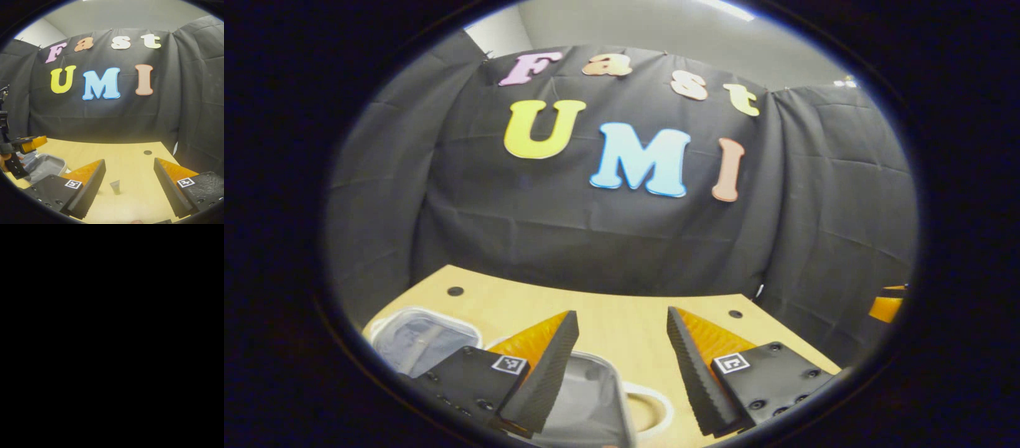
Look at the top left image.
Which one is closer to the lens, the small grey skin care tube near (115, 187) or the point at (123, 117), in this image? The small grey skin care tube near (115, 187)
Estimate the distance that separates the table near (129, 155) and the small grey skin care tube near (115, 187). 31.9 cm
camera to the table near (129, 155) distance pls 53.4 cm
